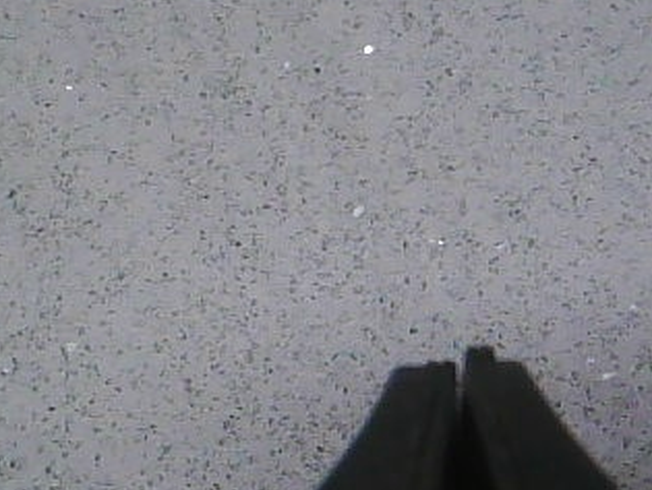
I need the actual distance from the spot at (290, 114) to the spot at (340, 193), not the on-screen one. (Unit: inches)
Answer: 1.7 in.
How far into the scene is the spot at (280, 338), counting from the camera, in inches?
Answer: 15.2 in.
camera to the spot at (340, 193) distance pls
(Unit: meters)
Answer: 0.402 m.
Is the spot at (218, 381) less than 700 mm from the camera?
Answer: Yes.
